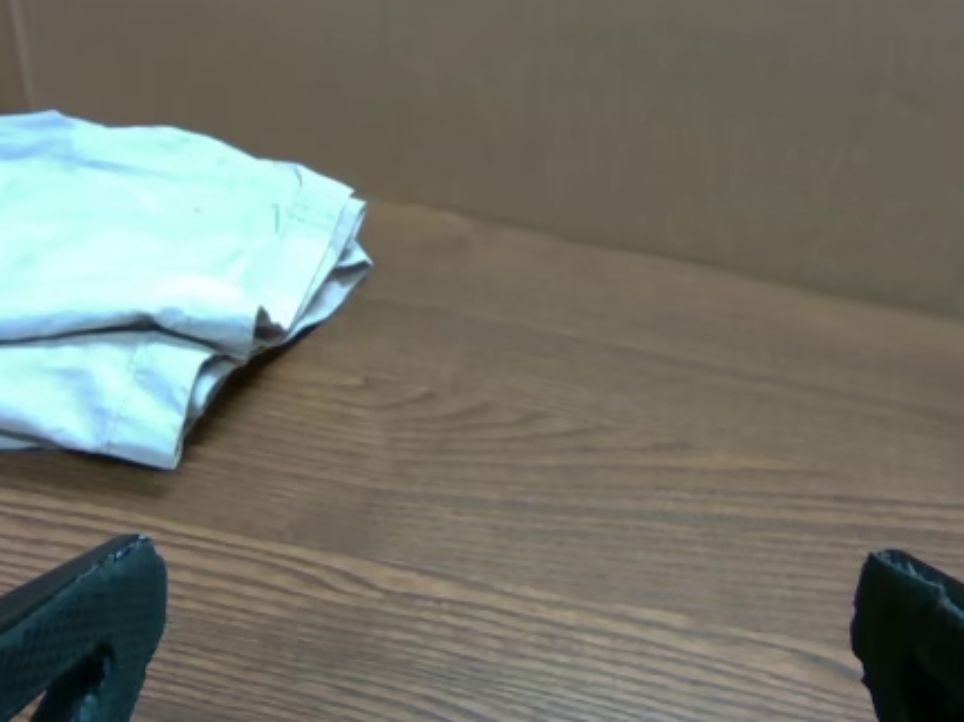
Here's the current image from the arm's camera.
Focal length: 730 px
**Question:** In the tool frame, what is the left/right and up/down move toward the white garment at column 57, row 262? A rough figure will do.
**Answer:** 23 centimetres left, 6 centimetres down

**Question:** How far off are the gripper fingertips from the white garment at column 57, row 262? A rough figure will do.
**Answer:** ~35 centimetres

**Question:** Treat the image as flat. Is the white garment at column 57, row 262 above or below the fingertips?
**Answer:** above

